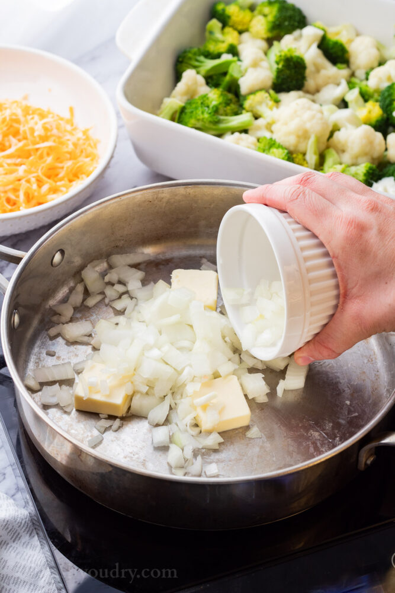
Q1. Does the cauliflower floret located at [301, 125] measure wider than 6 cm across? Yes or no?
A1. no

Q2. Does the white ramekin located at [277, 260] measure wider than 3.9 cm across? Yes or no?
A2. yes

Q3. Does the butter cube located at [222, 405] measure wider than 6 cm across? Yes or no?
A3. no

Q4. Does the butter pat in pan located at [103, 391] measure wider than 7 cm across? Yes or no?
A4. no

Q5. Please tell me how long the broccoli floret located at [215, 113] is. Use cm. Leave out the unit.
A5. 5.5

Q6. I need the width of the diced onion piece located at [128, 259]. Use cm. Leave out the unit.
A6. 0.8

